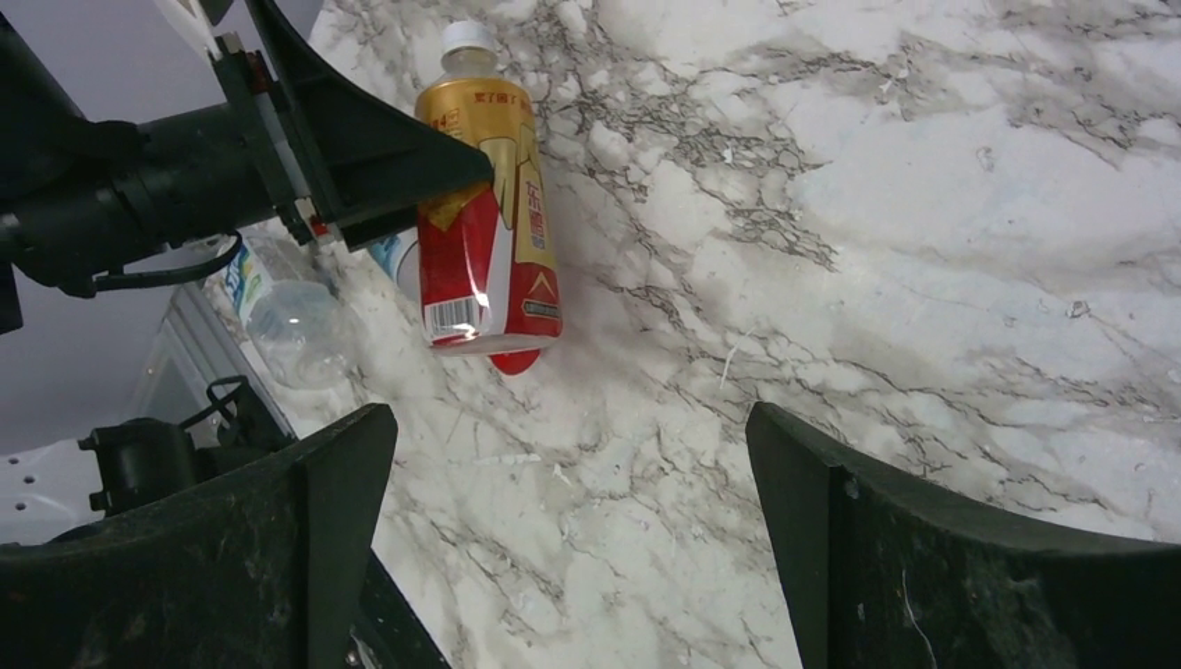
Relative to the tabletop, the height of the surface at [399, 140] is 0.143 m.
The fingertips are 0.205 m off the tabletop.
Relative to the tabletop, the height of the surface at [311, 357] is 0.035 m.
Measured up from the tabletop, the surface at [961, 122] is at 0.000 m.
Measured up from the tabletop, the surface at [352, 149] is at 0.160 m.
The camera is 0.329 m above the tabletop.
